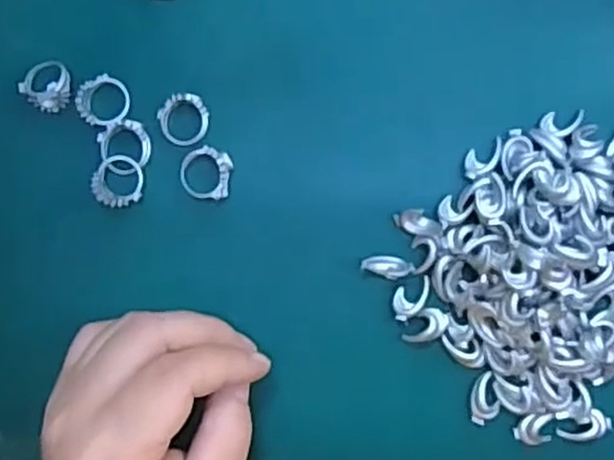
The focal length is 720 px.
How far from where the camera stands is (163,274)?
12.17 inches

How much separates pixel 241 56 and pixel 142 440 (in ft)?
0.530

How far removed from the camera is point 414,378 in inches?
11.78

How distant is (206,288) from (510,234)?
0.126 meters

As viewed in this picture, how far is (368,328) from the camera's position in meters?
0.300

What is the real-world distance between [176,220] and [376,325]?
0.312 feet

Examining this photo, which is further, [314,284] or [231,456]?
[314,284]

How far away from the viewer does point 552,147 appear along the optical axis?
0.947ft

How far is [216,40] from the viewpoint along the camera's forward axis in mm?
307

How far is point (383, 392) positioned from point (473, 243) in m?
0.071

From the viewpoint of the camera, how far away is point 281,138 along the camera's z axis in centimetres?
30.7

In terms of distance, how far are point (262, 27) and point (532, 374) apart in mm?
182

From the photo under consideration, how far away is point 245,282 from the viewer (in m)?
0.306

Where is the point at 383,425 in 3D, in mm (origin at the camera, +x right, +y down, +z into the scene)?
(31, 79, 302)

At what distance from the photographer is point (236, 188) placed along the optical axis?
1.005 feet

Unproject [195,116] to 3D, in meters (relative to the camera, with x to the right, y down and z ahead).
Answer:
(-0.048, -0.049, 0.302)

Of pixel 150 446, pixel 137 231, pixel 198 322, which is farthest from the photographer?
pixel 137 231

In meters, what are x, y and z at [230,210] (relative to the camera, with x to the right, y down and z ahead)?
(-0.033, -0.008, 0.306)

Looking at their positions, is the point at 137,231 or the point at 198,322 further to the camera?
the point at 137,231

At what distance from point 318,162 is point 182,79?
0.069 metres

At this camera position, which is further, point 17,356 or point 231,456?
point 17,356

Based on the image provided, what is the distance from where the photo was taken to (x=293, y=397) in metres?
0.303

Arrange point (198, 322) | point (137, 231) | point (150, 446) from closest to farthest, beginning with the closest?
point (150, 446), point (198, 322), point (137, 231)
